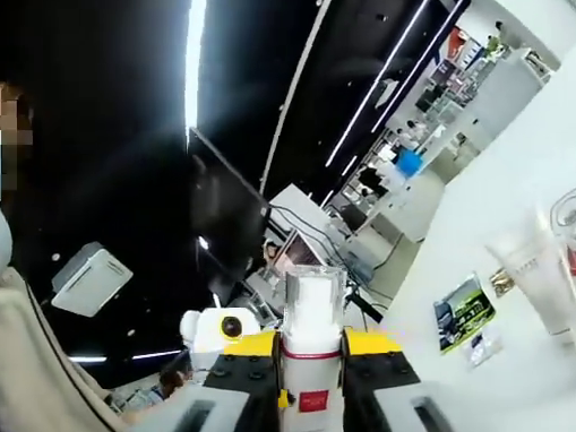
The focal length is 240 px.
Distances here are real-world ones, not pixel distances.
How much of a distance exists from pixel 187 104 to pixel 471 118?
2.492 metres

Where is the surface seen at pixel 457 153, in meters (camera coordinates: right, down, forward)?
(2.283, -0.895, 2.567)

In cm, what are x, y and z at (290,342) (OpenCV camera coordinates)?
(0.0, 5.9, 10.1)

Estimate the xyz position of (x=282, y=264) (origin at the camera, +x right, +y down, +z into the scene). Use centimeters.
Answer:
(-2.3, 18.0, 88.3)

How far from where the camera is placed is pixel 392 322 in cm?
53.0

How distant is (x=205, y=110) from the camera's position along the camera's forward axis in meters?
2.146

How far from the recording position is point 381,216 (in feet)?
11.416

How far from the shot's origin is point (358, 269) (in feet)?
11.586

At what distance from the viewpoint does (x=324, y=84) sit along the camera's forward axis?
3.141m

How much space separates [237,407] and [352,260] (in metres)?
3.849

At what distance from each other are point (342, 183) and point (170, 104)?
15.205ft

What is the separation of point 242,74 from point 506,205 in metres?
2.441

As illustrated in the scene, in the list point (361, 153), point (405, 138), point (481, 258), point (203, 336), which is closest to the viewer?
point (203, 336)

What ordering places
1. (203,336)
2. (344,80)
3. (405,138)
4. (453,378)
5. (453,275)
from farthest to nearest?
(405,138), (344,80), (453,275), (453,378), (203,336)

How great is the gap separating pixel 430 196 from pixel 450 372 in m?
2.539

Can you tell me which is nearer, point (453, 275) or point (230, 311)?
point (230, 311)

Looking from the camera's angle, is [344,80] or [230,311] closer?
[230,311]

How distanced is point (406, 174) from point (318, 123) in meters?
1.957

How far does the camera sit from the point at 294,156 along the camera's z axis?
14.093 ft

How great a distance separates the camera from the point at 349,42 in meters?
2.634

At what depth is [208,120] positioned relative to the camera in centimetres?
229.2

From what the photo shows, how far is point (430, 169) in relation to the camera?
2.471m

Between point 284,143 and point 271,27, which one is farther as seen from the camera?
point 284,143
